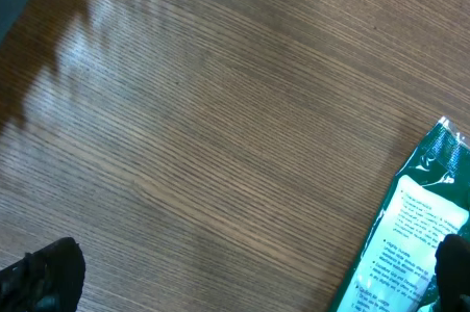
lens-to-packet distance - 0.23 m
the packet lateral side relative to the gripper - right
